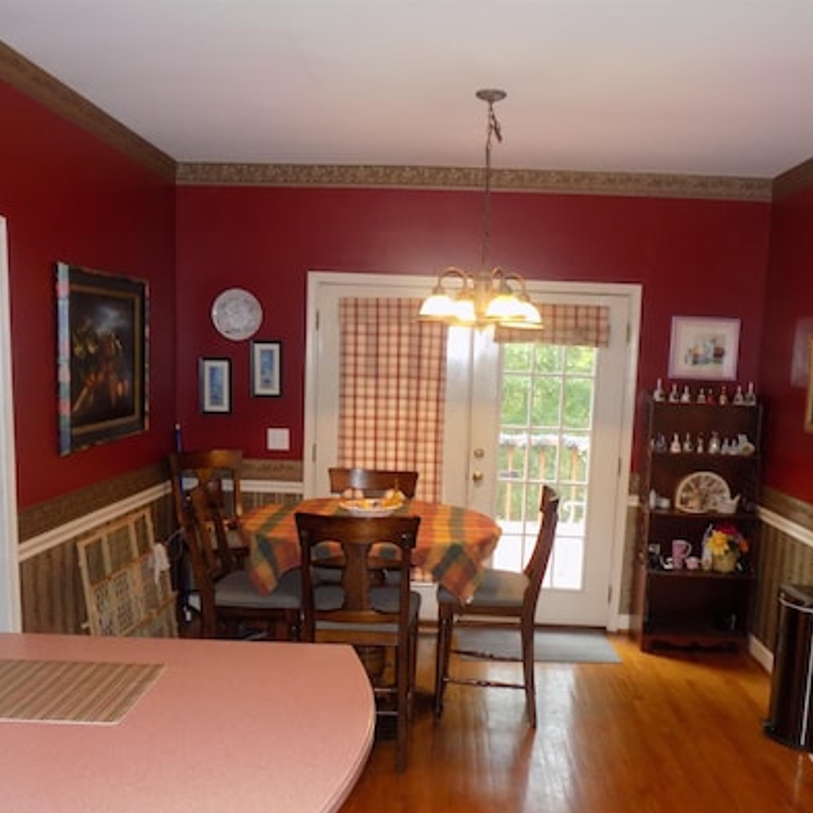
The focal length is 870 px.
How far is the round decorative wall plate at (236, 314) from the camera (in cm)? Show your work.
Edges: (236, 287), (236, 342)
Actual span ~ 32.7 cm
Span in pixels = 342 - 287 = 55 px
Distance from the camera = focal length * actual span / span in pixels = 870 * 32.7 / 55 = 517.3 cm
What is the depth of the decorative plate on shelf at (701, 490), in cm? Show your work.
Edges: (672, 497), (738, 498)
Actual span ~ 37.6 cm
Span in pixels = sqrt((738 - 672)**2 + (498 - 497)**2) = 66 px
Distance from the camera = focal length * actual span / span in pixels = 870 * 37.6 / 66 = 495.6 cm
